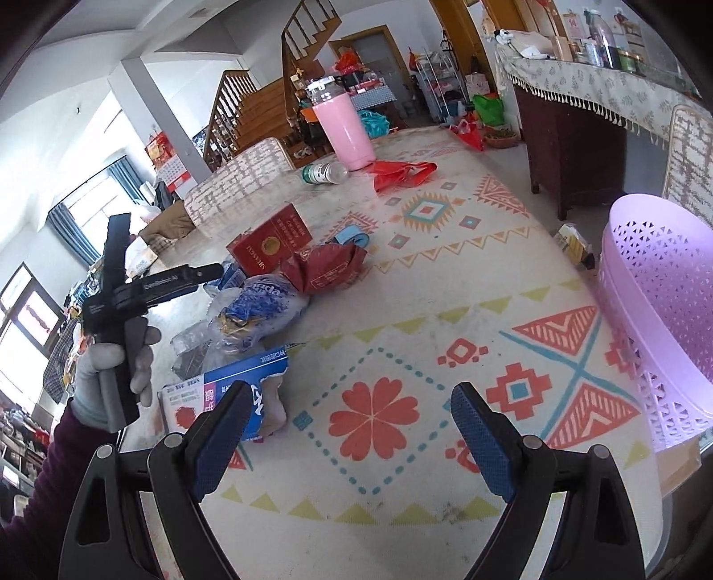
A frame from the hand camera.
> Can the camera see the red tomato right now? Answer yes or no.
No
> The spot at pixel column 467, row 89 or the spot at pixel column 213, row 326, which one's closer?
The spot at pixel column 213, row 326
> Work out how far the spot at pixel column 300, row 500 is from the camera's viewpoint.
~5.1 inches
